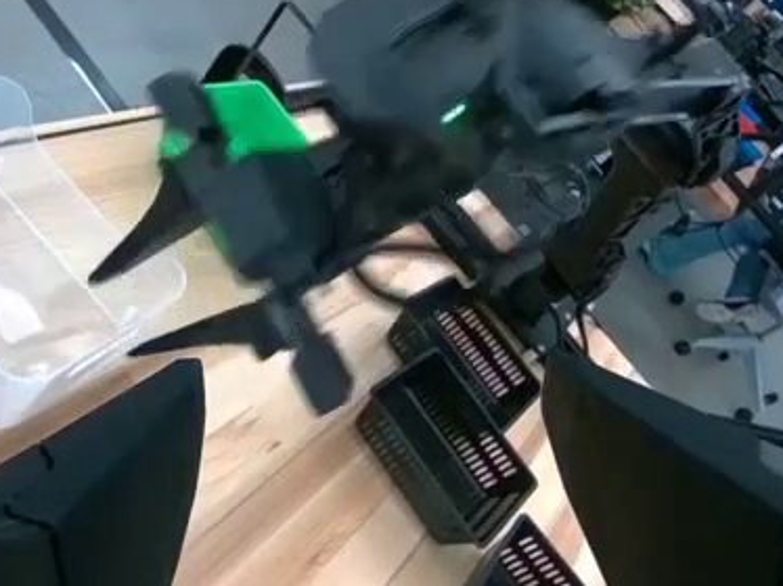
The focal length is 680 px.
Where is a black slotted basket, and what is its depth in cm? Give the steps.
Pixel: (457, 323)
Endpoints: (410, 301), (522, 413)
Size in pixels = sqrt((522 - 410)**2 + (413 - 301)**2) = 158 px
Real size ~ 16.5 cm
Distance from the camera = focal length * real size / size in pixels = 680 * 16.5 / 158 = 71.0 cm
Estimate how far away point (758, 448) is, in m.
0.07
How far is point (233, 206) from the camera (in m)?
0.32
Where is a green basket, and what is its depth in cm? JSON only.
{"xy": [256, 120], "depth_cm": 64.0}
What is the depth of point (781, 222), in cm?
204.4
